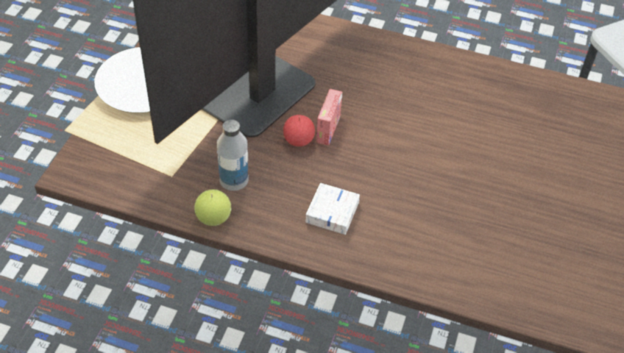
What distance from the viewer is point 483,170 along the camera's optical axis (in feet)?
5.624

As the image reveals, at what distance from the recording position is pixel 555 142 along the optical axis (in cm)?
176.9

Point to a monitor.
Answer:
[218,56]

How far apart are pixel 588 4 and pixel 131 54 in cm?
211.5

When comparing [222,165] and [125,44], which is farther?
[125,44]

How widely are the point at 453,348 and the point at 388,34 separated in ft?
2.986

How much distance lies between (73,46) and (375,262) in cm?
191.8

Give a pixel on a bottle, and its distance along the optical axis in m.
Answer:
(232,157), 1.587 m

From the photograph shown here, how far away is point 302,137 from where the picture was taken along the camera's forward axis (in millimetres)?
1701

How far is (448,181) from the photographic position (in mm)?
1693

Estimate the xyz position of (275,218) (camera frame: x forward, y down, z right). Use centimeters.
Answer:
(162.0, 7.8, -6.8)

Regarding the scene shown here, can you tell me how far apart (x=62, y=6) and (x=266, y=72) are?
5.763ft

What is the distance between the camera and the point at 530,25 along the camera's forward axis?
10.714 feet

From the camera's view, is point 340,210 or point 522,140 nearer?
point 340,210

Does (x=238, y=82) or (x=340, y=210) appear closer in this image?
(x=340, y=210)

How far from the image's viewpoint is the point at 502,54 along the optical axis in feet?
10.356

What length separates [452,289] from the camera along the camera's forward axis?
153.2 centimetres

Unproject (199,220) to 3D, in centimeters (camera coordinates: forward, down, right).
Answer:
(158.5, 7.9, -20.4)

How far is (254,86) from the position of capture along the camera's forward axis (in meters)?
1.766
